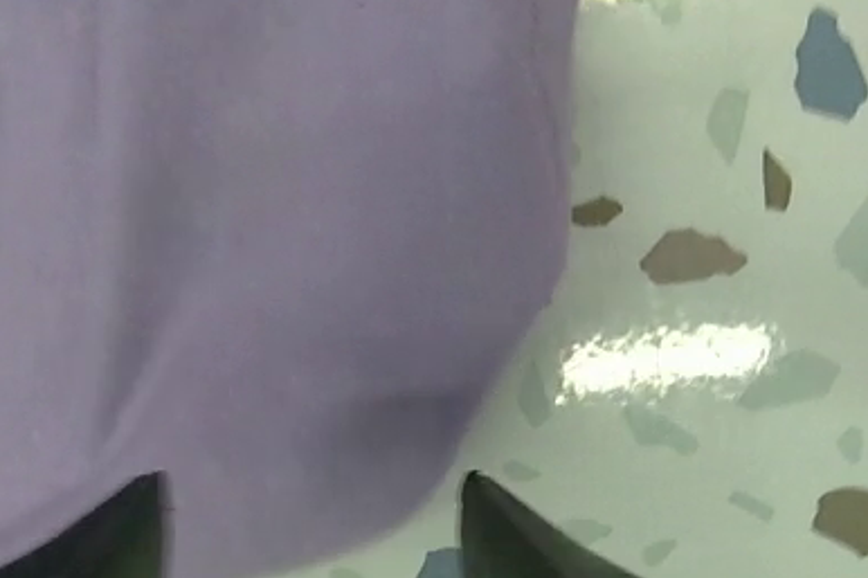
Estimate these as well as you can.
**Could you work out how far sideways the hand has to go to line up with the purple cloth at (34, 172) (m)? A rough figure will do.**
0.07 metres to the left

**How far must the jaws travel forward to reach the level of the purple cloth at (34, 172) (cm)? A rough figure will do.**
~9 centimetres

